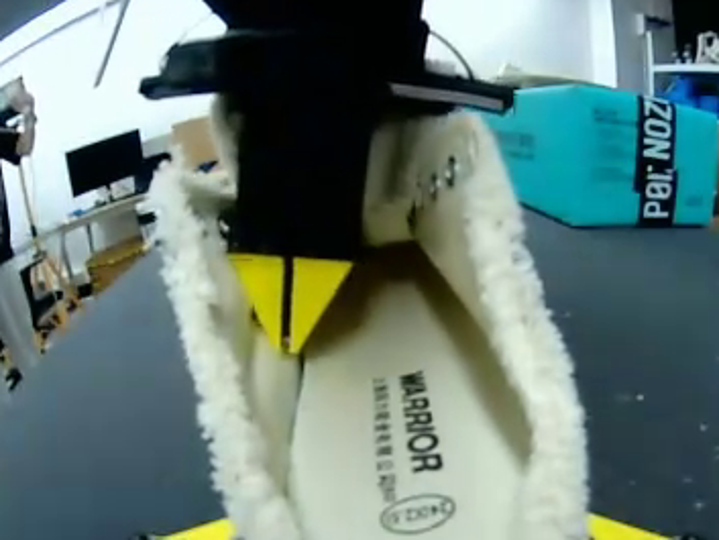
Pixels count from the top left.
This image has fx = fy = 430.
[request] What's the camera depth reading for the spot at (691, 239)? Reply in plain English.
[reply] From the lens, the spot at (691, 239) is about 35.1 cm away.
[request] Which is closer to where the photo was taken from, the spot at (392, 98) or the spot at (90, 88)? Reply in plain English.
[reply] Of the spot at (392, 98) and the spot at (90, 88), the lower depth value goes to the spot at (392, 98).
[request] Figure out whether the spot at (143, 64) or the spot at (273, 245) is nearer the camera. Reply in plain English.
[reply] Of the spot at (273, 245) and the spot at (143, 64), the lower depth value goes to the spot at (273, 245).
[request] the spot at (695, 522) or the spot at (581, 286) nearer to camera
Reply in plain English.
[reply] Comparing the spot at (695, 522) with the spot at (581, 286), the nearer to the camera is the spot at (695, 522).
[request] what's the real distance the spot at (273, 245) to the spot at (695, 522)
Reply in plain English.
[reply] As the crow flies, the spot at (273, 245) to the spot at (695, 522) is 16.3 cm.
